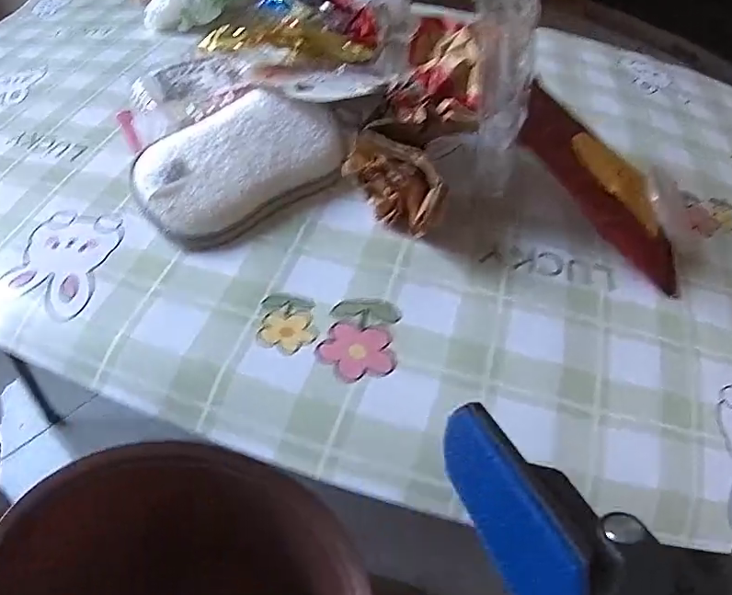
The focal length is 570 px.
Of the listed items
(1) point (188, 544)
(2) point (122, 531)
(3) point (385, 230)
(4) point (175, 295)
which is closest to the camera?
(4) point (175, 295)

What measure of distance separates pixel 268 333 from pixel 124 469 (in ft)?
0.53

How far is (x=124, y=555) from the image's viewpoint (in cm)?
41.5

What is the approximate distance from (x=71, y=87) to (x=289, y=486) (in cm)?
43.5

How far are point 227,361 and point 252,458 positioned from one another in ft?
0.17

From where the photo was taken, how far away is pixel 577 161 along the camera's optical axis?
0.32 meters

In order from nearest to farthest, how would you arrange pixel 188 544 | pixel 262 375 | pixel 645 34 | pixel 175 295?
1. pixel 262 375
2. pixel 175 295
3. pixel 188 544
4. pixel 645 34

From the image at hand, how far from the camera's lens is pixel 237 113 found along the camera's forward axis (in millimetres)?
371

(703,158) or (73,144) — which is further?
(703,158)

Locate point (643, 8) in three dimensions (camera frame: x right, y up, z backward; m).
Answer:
(1.178, 1.075, -1.850)

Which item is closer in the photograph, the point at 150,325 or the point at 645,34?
the point at 150,325

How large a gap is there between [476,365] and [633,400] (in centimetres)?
9.5

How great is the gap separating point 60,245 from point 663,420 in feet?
1.28

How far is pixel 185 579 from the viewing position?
454 millimetres

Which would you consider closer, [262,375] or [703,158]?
[262,375]

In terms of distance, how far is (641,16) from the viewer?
1.87 meters

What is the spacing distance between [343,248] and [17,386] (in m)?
0.73

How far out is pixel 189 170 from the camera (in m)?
0.34

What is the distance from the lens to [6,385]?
791 mm

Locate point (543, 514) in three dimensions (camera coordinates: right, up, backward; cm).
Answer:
(3.0, -3.4, -8.3)

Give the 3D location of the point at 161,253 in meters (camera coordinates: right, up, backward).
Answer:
(-0.128, 0.027, -0.339)

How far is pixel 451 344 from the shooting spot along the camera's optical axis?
308mm

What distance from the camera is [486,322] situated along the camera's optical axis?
0.32 meters
